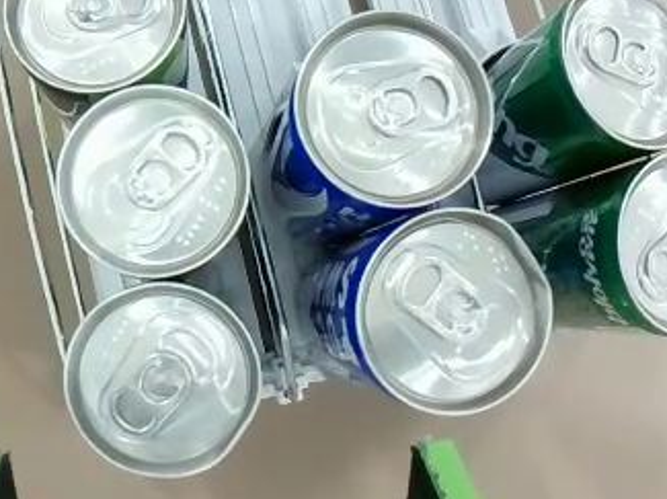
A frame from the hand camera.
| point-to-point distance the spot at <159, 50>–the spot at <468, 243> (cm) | 9.8 |
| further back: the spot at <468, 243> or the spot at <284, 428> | spot at <284, 428> |
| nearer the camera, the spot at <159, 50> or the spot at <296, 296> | spot at <159, 50> |
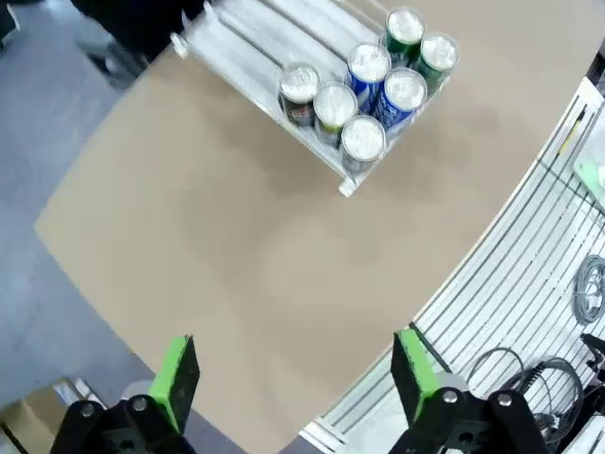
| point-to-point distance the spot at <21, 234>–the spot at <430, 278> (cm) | 183.9 |
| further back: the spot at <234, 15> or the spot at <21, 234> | spot at <21, 234> |
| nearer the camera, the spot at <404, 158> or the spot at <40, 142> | spot at <404, 158> |
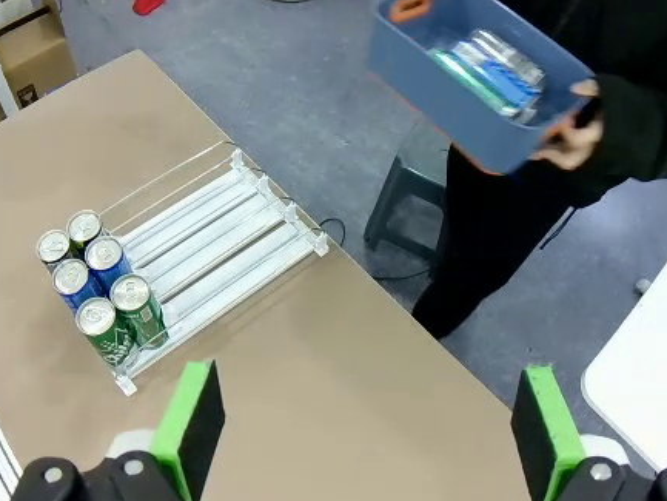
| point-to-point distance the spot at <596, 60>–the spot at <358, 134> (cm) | 158.6 |
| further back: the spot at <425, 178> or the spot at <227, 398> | spot at <425, 178> |
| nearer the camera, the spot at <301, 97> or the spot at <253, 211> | spot at <253, 211> |
